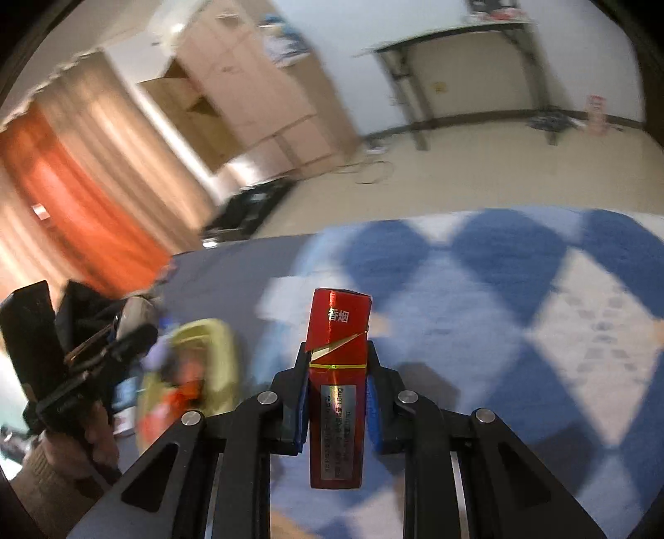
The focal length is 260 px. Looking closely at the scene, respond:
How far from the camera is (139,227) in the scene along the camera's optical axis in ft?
5.352

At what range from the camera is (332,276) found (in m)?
0.300

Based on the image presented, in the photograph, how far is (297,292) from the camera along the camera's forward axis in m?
0.323

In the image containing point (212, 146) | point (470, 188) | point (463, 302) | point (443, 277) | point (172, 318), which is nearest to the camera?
point (463, 302)

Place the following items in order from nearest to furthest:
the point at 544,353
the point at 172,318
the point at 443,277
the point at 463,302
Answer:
the point at 544,353
the point at 463,302
the point at 443,277
the point at 172,318

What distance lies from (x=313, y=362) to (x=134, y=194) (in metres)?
2.294

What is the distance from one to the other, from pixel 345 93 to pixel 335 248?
70.83 inches

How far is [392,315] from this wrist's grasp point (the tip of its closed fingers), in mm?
111

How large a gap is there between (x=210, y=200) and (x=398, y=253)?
7.623 feet

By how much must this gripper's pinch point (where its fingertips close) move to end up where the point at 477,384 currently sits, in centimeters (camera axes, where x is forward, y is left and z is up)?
(2.4, -10.2, -3.7)

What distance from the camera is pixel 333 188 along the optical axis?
5.045 ft

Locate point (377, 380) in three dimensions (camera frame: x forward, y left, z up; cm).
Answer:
(9.1, -1.6, -3.7)

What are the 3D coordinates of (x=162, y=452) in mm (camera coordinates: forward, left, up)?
(51, 52, -51)

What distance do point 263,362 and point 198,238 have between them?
219.8 cm

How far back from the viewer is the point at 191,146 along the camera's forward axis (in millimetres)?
1699

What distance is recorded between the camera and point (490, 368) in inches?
6.08

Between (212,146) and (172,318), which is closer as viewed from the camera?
(172,318)

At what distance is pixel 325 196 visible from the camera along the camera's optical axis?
1.519 meters

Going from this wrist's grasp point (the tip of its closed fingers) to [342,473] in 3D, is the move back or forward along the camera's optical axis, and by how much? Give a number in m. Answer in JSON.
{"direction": "back", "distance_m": 0.045}

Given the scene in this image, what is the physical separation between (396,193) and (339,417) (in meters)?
1.249

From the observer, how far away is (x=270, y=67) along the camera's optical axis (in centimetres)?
114.2

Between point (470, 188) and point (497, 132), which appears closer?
point (470, 188)

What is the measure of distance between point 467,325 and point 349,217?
113.9cm

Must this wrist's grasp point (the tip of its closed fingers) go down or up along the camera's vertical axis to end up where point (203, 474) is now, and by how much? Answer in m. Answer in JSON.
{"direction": "down", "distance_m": 0.021}

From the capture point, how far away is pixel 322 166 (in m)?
1.703

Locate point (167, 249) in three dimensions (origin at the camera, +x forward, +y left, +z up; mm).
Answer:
(1857, 1444, 288)
